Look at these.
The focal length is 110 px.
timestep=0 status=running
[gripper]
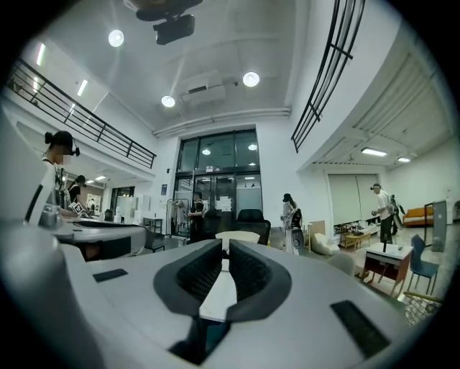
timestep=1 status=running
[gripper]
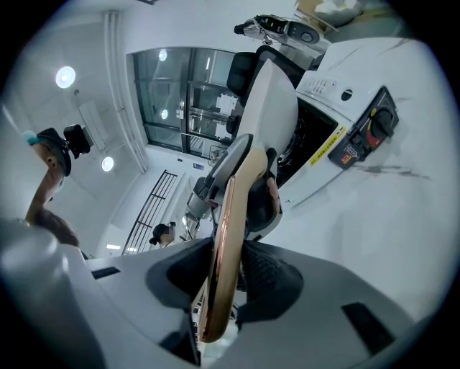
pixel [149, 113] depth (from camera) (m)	2.96
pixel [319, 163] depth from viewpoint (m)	0.14
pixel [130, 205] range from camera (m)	3.53
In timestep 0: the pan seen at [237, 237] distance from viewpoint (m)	0.79
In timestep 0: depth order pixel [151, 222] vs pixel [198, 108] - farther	pixel [198, 108]
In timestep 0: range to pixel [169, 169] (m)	4.22
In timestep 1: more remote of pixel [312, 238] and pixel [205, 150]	pixel [205, 150]
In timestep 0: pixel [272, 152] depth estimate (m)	3.51
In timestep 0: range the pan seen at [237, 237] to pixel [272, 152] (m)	3.47
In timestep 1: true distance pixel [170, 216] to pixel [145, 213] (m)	1.12
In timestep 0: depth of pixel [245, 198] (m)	3.64
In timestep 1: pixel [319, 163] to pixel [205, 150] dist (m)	4.25
